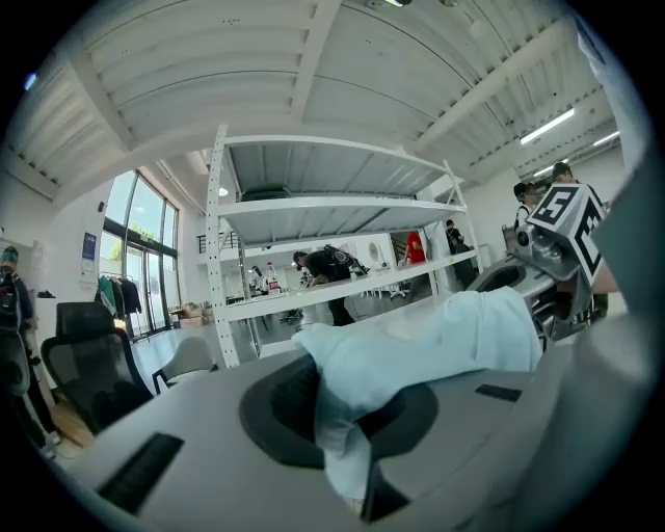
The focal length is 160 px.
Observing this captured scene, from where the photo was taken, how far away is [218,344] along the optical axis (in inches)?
95.95

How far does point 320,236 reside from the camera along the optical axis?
4.297 ft

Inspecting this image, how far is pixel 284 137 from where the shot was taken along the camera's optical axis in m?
0.692

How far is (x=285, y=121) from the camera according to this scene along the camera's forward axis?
125.1 cm

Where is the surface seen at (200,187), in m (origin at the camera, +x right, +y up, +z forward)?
(-4.883, 2.823, 4.498)

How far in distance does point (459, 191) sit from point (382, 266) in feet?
10.293

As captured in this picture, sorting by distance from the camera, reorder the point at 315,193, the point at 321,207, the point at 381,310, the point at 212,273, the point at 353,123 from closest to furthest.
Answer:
the point at 212,273 → the point at 321,207 → the point at 315,193 → the point at 353,123 → the point at 381,310

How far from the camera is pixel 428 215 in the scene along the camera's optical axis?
3.999 ft

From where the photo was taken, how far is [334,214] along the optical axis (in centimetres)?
91.8

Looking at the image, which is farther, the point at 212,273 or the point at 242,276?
the point at 242,276

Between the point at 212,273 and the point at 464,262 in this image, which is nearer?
the point at 212,273

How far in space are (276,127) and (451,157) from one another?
3.381 m

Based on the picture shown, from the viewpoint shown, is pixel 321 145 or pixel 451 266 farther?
pixel 451 266

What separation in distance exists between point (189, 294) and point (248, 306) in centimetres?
606.5

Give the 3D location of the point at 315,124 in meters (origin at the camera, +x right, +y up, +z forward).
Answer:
(-0.171, 1.555, 1.405)

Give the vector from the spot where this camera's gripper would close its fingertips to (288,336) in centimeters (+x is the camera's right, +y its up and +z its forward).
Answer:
(-72.7, -119.4, 235.3)

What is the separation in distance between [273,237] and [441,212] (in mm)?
1387

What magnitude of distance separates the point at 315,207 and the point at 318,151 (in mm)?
478

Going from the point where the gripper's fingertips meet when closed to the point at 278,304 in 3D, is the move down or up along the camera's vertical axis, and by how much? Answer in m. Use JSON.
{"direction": "down", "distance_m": 0.108}

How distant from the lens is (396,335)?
874mm

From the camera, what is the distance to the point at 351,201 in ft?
2.452

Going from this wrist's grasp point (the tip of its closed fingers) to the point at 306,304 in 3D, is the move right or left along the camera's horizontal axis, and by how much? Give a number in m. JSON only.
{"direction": "left", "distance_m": 0.105}

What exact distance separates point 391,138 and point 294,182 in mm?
1736

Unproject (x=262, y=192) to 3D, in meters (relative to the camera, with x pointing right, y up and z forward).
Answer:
(-0.375, 0.386, 0.777)

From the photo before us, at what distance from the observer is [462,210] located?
46.07 inches

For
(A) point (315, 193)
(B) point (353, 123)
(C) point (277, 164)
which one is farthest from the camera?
(B) point (353, 123)

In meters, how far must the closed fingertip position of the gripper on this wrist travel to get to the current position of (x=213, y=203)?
0.720
